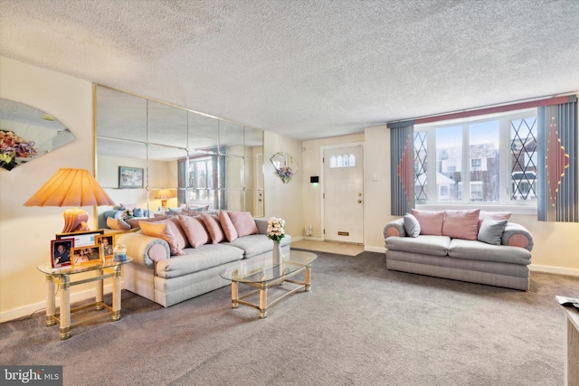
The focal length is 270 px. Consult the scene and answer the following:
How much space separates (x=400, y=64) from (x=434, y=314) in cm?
249

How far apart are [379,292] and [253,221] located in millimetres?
2276

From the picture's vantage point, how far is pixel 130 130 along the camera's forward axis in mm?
3426

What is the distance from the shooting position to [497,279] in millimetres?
3207

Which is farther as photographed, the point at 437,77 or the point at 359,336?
the point at 437,77

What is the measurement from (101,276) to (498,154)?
18.6ft

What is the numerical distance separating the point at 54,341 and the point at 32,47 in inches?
98.7

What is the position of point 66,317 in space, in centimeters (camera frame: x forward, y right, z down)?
(220, -185, 103)

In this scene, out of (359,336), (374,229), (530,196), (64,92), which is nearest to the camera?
(359,336)

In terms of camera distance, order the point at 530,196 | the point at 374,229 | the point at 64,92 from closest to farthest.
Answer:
the point at 64,92 < the point at 530,196 < the point at 374,229

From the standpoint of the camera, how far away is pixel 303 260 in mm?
3230

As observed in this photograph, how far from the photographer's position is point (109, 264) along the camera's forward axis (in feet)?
7.98

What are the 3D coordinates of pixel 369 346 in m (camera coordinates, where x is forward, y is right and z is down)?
(2.02, 0.61, 1.17)

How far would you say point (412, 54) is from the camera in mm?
2508

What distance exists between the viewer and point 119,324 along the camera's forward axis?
94.2 inches

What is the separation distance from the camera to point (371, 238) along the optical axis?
17.3 ft

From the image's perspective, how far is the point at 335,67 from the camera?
9.02 feet

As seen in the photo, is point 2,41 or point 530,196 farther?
point 530,196

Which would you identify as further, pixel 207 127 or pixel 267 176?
pixel 267 176

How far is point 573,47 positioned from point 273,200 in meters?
4.65

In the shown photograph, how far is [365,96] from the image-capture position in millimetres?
3590

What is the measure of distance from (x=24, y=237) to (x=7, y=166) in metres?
0.70

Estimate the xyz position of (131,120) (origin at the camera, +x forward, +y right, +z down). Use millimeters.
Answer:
(3432, -2044, -937)
